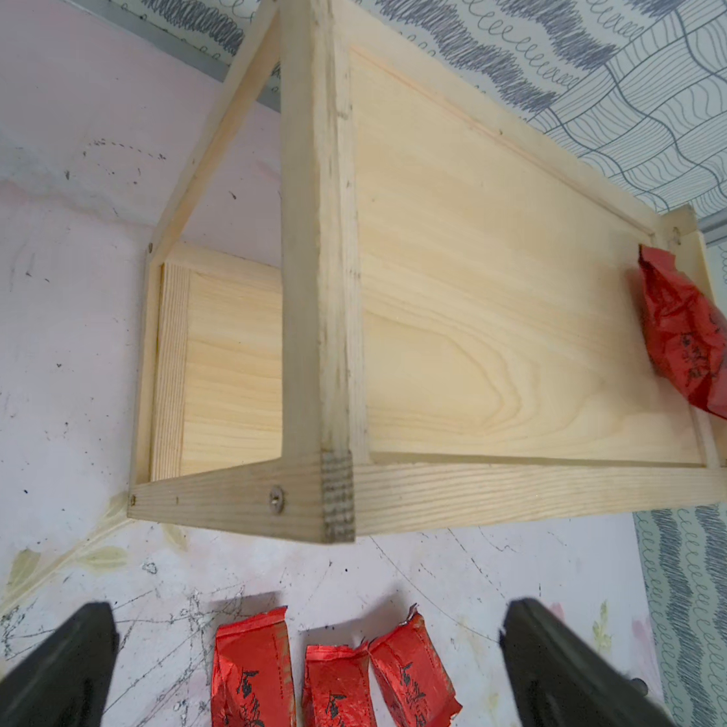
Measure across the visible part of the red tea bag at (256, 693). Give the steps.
True span ≈ 5.4 cm
Edge pixels: (211, 696), (293, 692)
Span in the image = √((293 - 211)² + (696 - 692)²) = 82 px
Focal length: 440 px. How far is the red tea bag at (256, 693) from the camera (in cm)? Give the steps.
Distance from the camera = focal length · true span / span in the image = 440 · 5.4 / 82 = 29.0 cm
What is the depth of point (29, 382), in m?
0.270
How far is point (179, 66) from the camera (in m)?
0.377
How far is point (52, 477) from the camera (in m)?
0.266
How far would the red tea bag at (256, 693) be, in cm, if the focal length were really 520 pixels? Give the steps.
Distance from the camera = focal length · true span / span in the image = 520 · 5.4 / 82 = 34.2 cm
